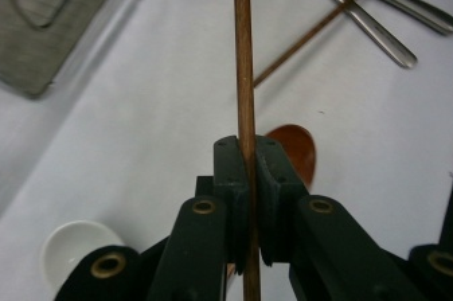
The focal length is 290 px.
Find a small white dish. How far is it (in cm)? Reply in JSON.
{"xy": [81, 237], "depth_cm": 15.4}
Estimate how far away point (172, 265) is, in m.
0.05
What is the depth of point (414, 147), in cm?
18.5
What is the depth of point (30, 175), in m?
0.18
